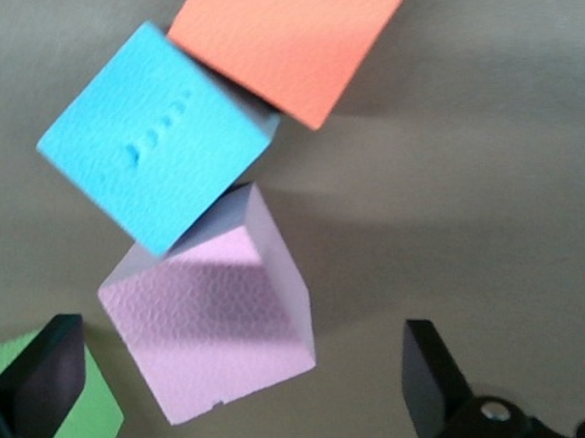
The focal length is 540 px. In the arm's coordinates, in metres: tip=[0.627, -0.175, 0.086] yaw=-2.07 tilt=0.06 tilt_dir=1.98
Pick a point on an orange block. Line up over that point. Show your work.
Orange block: pixel (291, 2)
Going straight down, the gripper lands at: (252, 305)
Error right in the image ≈ 0.015 m
Error up in the image ≈ 0.105 m
Image right, in the arm's axes = (cos(yaw), sin(yaw)) = (cos(-2.07), sin(-2.07)) = (-0.479, -0.878)
Image up, in the arm's axes = (-sin(yaw), cos(yaw)) = (0.878, -0.479)
Move = error right × image right + error up × image up = 0.015 × (-0.479, -0.878) + 0.105 × (0.878, -0.479) = (0.085, -0.063) m
Goal = tip + move = (0.627, -0.175) + (0.085, -0.063) = (0.712, -0.238) m
Length of the move = √(0.085² + (-0.063)²) = 0.106 m
Already lined up (within 0.02 m)? 0.106 ≥ 0.02, so no
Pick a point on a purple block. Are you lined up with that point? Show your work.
Purple block: pixel (210, 318)
Going straight down, the gripper lands at: (252, 305)
Error right in the image ≈ -0.015 m
Error up in the image ≈ -0.005 m
Image right, in the arm's axes = (cos(yaw), sin(yaw)) = (cos(-2.07), sin(-2.07)) = (-0.479, -0.878)
Image up, in the arm's axes = (-sin(yaw), cos(yaw)) = (0.878, -0.479)
Move = error right × image right + error up × image up = -0.015 × (-0.479, -0.878) + (-0.005) × (0.878, -0.479) = (0.003, 0.016) m
Goal = tip + move = (0.627, -0.175) + (0.003, 0.016) = (0.630, -0.159) m
Length of the move = √(0.003² + 0.016²) = 0.016 m
Lined up (within 0.02 m)? 0.016 < 0.02, so yes
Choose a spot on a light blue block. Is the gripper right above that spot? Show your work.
Light blue block: pixel (157, 136)
Going straight down, the gripper lands at: (252, 305)
Error right in the image ≈ -0.031 m
Error up in the image ≈ 0.062 m
Image right, in the arm's axes = (cos(yaw), sin(yaw)) = (cos(-2.07), sin(-2.07)) = (-0.479, -0.878)
Image up, in the arm's axes = (-sin(yaw), cos(yaw)) = (0.878, -0.479)
Move = error right × image right + error up × image up = -0.031 × (-0.479, -0.878) + 0.062 × (0.878, -0.479) = (0.069, -0.002) m
Goal = tip + move = (0.627, -0.175) + (0.069, -0.002) = (0.696, -0.177) m
Length of the move = √(0.069² + (-0.002)²) = 0.069 m
Lined up (within 0.02 m)? 0.069 ≥ 0.02, so no
